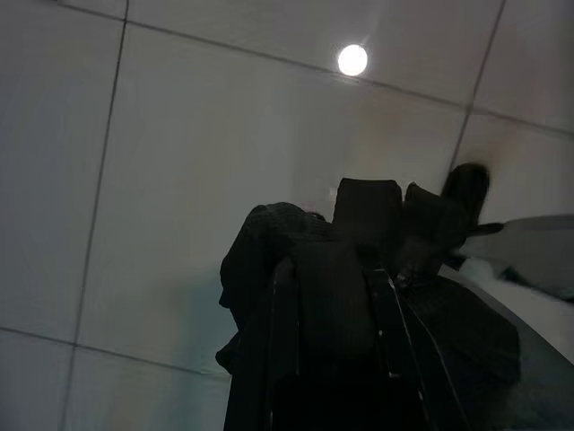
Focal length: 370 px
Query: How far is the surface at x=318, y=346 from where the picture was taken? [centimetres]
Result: Around 7 centimetres.
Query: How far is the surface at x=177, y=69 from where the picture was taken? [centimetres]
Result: Around 55 centimetres.
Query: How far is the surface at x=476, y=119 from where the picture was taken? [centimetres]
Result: Around 55 centimetres.
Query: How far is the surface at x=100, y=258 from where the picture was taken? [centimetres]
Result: Around 61 centimetres.
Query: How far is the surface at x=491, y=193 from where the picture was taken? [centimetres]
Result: Around 57 centimetres.
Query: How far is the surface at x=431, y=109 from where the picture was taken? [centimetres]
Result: Around 55 centimetres.
